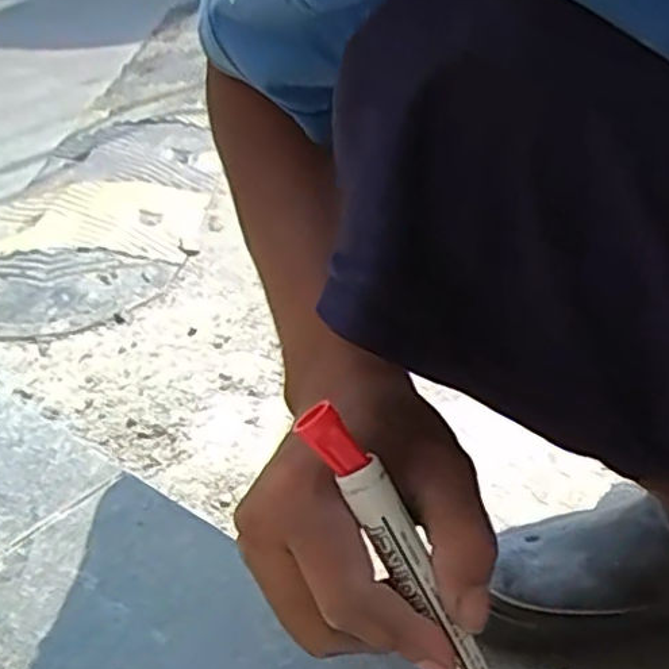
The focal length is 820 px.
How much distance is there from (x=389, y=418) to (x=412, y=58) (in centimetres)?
12.0

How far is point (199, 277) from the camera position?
47.59 inches

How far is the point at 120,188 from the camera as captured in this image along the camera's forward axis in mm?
1420

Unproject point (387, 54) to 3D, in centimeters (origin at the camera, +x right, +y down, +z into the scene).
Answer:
(1.6, -8.0, 25.2)

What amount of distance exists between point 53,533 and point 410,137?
37.8 centimetres

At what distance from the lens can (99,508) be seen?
0.52 meters

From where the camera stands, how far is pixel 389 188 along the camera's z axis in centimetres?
23.8

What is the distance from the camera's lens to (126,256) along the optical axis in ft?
4.02

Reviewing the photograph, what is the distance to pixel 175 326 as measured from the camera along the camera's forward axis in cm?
110.5

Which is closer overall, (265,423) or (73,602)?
(73,602)

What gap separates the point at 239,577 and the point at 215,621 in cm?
2.9

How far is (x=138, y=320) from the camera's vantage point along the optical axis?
3.658 feet

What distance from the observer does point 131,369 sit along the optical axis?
3.342ft

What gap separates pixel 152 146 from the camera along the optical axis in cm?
158.0

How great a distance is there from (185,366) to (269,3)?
27.40 inches

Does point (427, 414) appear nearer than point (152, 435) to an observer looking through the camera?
Yes

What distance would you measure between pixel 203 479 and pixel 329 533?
0.46m

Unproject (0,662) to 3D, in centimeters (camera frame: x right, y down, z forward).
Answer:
(-17.5, 17.3, 42.7)

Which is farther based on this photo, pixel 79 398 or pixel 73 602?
pixel 79 398

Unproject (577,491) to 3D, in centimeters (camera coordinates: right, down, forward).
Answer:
(20.4, 13.2, 66.4)

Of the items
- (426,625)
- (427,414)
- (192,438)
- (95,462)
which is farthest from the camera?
(192,438)

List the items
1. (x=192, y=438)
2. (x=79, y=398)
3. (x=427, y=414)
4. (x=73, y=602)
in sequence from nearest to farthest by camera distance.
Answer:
(x=427, y=414)
(x=73, y=602)
(x=192, y=438)
(x=79, y=398)

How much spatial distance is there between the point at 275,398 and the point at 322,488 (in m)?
0.62
